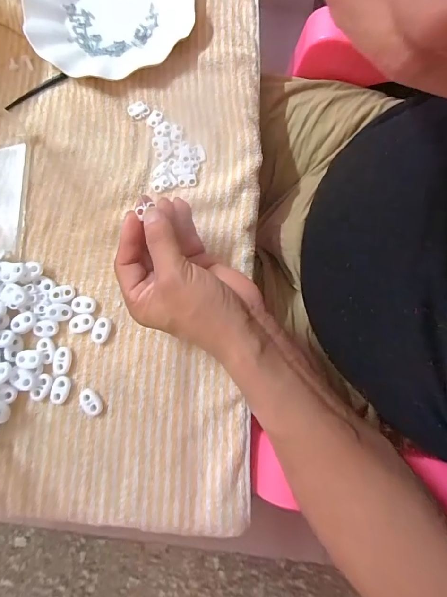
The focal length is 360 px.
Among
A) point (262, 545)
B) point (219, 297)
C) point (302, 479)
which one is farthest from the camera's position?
point (262, 545)

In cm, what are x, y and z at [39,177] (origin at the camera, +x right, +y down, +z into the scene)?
(-18.7, -12.3, 33.3)

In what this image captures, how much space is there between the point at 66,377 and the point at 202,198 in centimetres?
20.2

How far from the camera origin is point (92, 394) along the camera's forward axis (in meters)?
0.334

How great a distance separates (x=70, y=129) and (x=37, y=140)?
0.115 ft

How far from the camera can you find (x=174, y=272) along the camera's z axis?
0.811 ft

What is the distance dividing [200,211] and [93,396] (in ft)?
0.626

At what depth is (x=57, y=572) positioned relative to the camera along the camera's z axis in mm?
848

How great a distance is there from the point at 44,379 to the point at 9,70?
1.069 feet

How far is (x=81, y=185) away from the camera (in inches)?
13.23

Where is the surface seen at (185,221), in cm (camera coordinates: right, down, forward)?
(-3.1, -6.5, 28.5)

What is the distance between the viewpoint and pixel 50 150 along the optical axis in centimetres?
33.3

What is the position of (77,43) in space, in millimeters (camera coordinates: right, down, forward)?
(-162, -282, 334)

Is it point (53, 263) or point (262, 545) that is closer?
point (53, 263)

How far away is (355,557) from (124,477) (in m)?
0.176

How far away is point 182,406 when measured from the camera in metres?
0.339

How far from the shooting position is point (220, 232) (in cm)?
33.9

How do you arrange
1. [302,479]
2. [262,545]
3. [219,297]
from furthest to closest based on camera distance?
[262,545], [302,479], [219,297]

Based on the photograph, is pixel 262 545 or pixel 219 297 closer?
pixel 219 297

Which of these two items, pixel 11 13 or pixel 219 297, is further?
pixel 11 13

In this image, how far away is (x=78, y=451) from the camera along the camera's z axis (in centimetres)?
33.5

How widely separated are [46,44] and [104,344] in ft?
1.042

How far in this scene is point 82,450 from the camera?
1.099 feet
